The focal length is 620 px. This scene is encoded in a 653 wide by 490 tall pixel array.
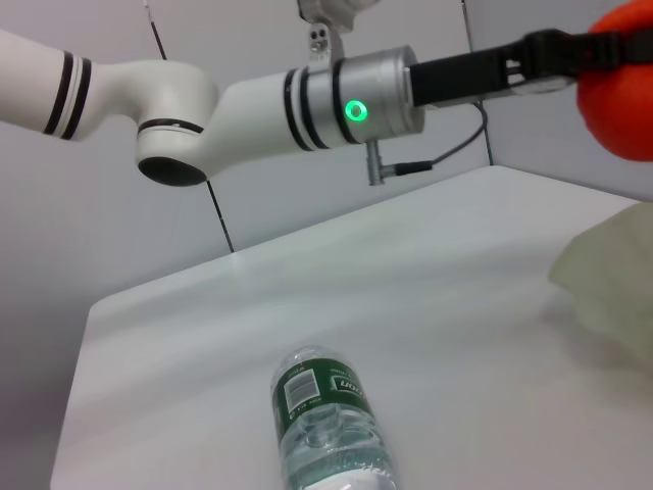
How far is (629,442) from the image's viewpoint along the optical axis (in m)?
0.345

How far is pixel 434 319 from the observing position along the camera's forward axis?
0.533 m

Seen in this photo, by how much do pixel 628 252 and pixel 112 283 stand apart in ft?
2.084

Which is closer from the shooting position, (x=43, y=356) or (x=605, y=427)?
(x=605, y=427)

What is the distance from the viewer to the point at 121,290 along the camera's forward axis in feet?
2.756

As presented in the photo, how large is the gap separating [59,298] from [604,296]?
671 mm

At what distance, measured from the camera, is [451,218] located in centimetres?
75.2

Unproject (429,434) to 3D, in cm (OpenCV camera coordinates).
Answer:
(6.1, 11.9, 39.5)

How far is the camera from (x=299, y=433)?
0.338m

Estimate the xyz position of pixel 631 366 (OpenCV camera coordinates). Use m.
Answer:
(0.193, 0.078, 0.404)

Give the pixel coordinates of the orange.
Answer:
(625, 86)

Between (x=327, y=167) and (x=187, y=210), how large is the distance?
7.87 inches

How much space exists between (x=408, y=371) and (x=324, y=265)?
0.880ft

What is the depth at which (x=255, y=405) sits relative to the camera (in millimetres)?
480

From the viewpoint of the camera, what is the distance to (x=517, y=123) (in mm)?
815

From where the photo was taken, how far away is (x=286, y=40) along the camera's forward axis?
31.29 inches

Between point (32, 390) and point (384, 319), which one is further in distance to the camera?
point (32, 390)

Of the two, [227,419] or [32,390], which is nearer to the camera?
[227,419]
